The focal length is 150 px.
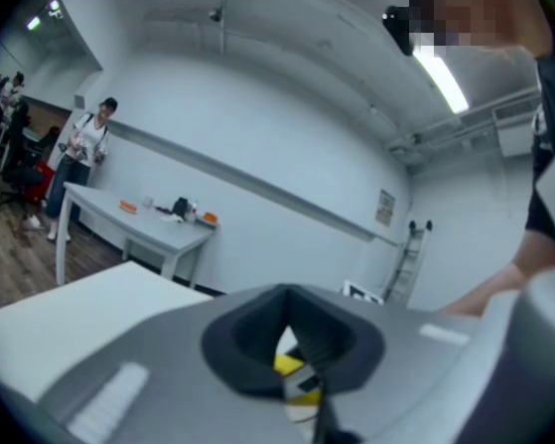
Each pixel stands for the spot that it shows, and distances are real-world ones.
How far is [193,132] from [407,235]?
357.7cm

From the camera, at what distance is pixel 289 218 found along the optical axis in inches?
72.18

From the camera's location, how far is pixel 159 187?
147.2 centimetres

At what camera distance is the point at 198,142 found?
145.3cm

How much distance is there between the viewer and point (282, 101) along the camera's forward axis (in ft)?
5.383

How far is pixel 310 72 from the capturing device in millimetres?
1429

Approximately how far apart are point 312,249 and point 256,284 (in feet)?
2.719

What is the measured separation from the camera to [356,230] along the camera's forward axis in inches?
82.21

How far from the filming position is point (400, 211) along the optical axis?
2248 millimetres

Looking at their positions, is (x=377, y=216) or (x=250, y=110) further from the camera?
(x=377, y=216)

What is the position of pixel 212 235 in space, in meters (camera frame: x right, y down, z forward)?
(-0.728, 0.162, 1.638)

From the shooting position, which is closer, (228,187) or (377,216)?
(228,187)

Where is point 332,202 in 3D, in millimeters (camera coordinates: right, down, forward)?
(716, -257, 1873)

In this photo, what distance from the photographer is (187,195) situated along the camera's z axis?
1555mm

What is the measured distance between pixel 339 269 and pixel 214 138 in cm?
236.0

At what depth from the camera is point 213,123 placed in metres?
1.476

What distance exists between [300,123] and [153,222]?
75.57 inches

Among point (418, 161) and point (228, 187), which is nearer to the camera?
point (228, 187)

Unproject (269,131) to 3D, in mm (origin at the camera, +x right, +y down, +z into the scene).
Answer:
(-110, -1091, 1630)

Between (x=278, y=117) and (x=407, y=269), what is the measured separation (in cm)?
310.1

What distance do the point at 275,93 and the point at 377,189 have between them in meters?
2.104
